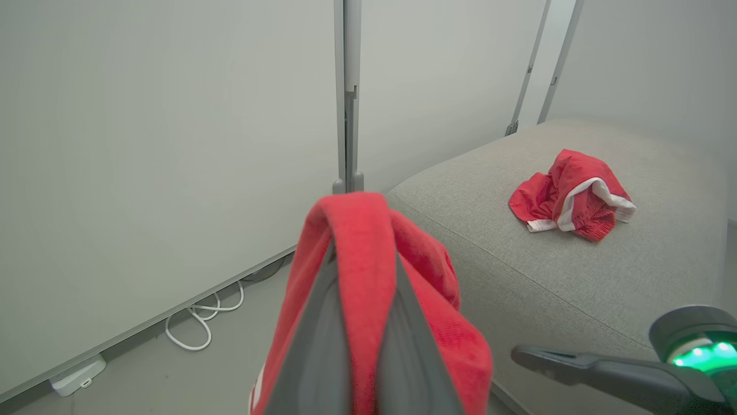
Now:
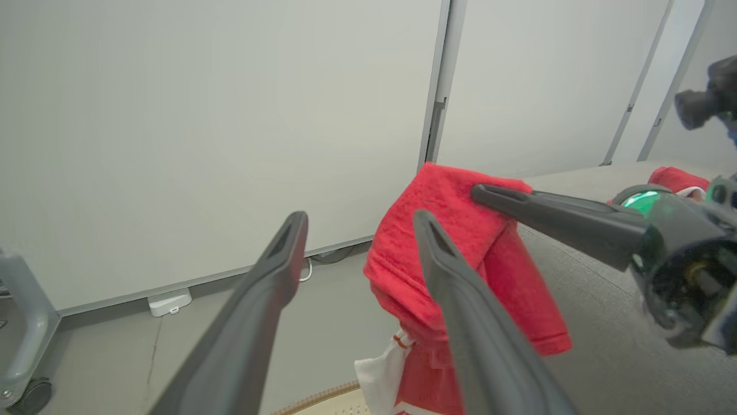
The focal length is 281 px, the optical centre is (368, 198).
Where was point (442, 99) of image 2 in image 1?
[352, 88]
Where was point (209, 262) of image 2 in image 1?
[114, 321]
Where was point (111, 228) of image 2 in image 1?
out of view
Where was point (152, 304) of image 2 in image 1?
[56, 385]
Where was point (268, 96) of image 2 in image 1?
[134, 119]
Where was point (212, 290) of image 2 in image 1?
[129, 346]
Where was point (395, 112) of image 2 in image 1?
[302, 110]
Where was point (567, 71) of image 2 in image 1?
[471, 42]
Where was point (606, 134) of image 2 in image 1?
[511, 97]
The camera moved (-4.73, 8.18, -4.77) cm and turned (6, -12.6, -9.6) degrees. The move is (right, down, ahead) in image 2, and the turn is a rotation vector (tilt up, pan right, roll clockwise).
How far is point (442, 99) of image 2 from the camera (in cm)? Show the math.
Same point in image 1: (352, 88)
Lens distortion: small
With the camera's turn undone = (352, 88) rotated by (-6, 12.6, 9.6) degrees = (429, 123)
Shift in y = 123 - 99 = 24 px
Pixels from centre = 123 - 198 = -75 px
Depth = (focal length * move down - pixels from centre * move ahead) / shift = (281 * 8.18 - (-75) * (-4.77)) / 24 = (2298.58 - 357.75) / 24 = 1940.83 / 24 = 80.9 cm
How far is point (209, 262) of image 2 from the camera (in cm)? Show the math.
Same point in image 1: (114, 321)
Lens distortion: too large to triangulate
Depth by eye: about 70.0 cm
